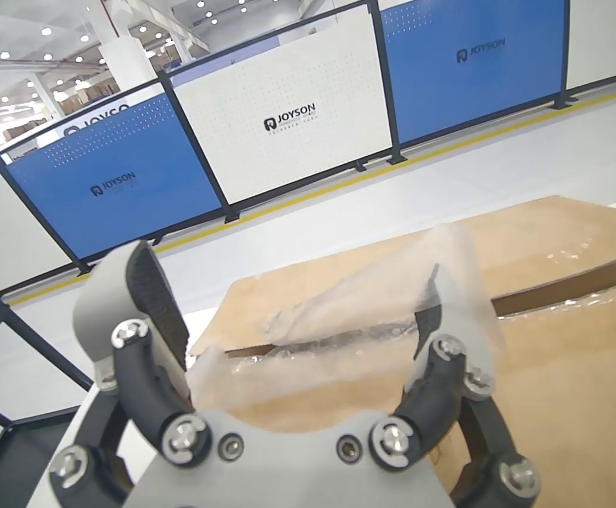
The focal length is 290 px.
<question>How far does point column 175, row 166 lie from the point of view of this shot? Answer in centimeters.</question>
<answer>214.3 centimeters</answer>
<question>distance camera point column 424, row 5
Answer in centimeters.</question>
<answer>187.0 centimeters</answer>
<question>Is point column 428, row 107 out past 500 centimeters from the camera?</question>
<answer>No</answer>
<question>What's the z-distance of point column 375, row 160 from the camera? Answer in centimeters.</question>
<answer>250.9 centimeters</answer>
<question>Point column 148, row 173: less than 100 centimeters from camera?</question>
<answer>No</answer>
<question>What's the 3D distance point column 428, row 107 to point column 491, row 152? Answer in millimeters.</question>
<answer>591 millimeters</answer>
